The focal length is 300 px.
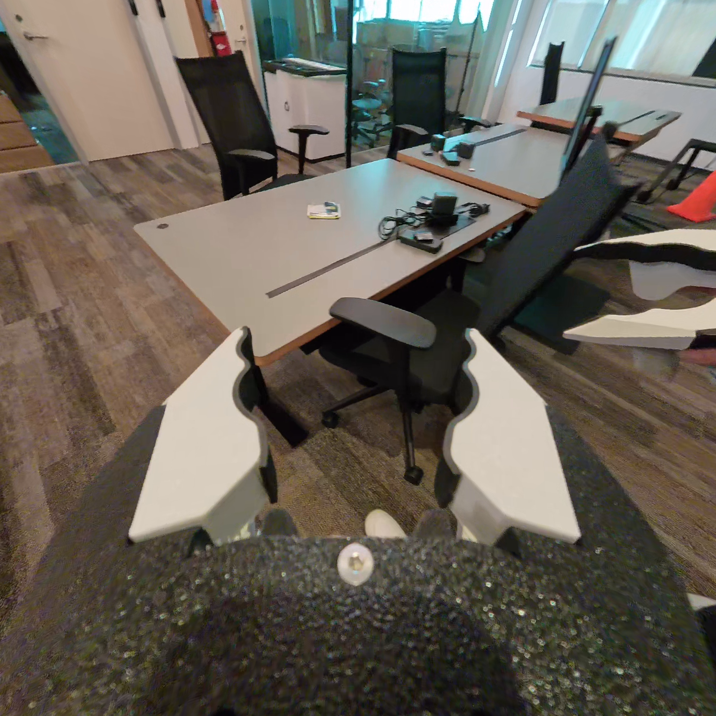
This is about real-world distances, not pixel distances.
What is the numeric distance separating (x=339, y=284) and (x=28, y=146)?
4.089m

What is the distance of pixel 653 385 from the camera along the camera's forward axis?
147.1cm

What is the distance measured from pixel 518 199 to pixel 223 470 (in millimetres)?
1505

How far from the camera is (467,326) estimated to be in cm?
101.4

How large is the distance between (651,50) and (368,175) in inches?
198.39

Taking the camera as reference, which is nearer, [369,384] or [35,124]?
[369,384]

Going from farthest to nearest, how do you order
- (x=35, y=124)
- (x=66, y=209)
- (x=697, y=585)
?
(x=35, y=124), (x=66, y=209), (x=697, y=585)

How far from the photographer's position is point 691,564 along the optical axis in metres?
0.974

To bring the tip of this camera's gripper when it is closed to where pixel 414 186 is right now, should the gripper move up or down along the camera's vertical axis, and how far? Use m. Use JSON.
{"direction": "up", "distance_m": 0.731}

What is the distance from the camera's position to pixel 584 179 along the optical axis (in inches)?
22.78

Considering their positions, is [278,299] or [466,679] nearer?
[466,679]

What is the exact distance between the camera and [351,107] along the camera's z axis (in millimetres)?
2490

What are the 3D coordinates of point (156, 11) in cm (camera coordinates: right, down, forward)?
(-190.8, -327.2, 283.9)

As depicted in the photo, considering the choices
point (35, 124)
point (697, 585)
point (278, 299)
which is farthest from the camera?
point (35, 124)

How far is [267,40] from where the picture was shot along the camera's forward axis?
357.5cm

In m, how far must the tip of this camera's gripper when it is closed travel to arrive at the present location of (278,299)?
0.642

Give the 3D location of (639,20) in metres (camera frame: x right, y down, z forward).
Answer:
(3.356, -4.023, 3.579)

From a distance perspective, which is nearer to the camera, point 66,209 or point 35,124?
point 66,209

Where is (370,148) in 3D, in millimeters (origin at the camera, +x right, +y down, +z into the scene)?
(164, -2739, 3936)

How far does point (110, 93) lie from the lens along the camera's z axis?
9.779 feet

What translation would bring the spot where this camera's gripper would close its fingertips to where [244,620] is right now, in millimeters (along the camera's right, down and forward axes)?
(-17, 53, -109)

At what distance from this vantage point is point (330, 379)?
141.9cm

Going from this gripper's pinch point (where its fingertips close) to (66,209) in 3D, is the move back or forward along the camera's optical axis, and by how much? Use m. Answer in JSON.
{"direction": "forward", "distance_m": 2.275}

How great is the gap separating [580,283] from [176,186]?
3.518 meters

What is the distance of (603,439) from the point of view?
4.133 ft

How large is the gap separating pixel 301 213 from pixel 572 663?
119.4cm

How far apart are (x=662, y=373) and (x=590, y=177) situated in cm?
153.0
